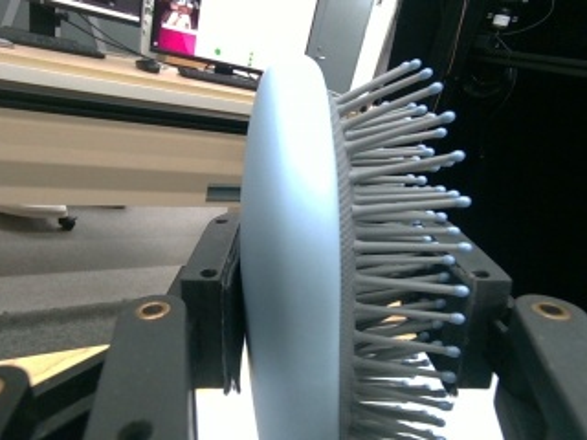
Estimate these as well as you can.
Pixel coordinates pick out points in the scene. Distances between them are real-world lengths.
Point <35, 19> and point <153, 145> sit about 2.1ft from each other.
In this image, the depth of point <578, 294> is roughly 3.5ft.
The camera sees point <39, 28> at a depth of 4.5ft.
